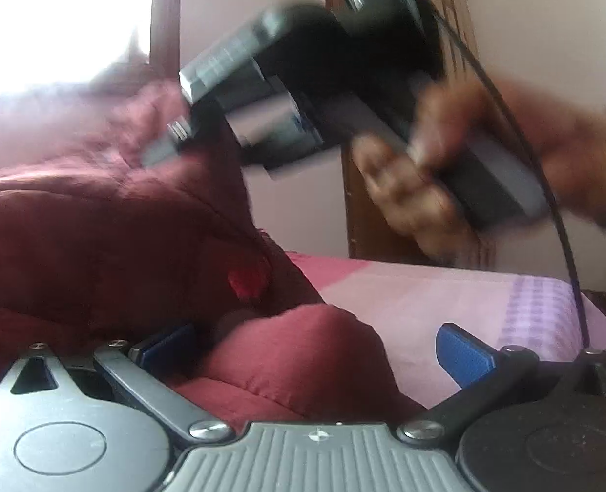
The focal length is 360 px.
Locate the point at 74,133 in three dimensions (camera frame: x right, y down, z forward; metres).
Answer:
(-0.396, -0.193, 0.517)

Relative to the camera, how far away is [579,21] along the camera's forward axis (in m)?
1.051

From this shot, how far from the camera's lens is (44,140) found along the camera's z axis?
475mm

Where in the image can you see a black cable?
[560, 225]

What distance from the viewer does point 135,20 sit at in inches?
23.19

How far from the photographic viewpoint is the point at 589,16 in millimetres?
1023

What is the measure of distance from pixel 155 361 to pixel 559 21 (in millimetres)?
1900

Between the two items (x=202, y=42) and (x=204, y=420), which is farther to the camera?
(x=202, y=42)

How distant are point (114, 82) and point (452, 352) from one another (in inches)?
27.31

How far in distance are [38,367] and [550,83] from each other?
1793 mm

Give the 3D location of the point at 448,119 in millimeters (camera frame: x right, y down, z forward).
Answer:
(57, -50, 131)

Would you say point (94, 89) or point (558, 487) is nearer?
point (558, 487)

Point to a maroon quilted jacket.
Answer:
(77,225)

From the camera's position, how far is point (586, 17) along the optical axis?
40.57 inches

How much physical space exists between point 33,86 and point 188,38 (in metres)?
0.351

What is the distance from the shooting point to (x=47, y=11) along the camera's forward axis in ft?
1.478

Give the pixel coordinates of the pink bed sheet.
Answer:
[444, 297]

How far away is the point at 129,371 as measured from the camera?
0.081 metres

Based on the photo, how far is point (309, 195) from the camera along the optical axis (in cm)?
95.8

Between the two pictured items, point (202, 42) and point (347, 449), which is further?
point (202, 42)
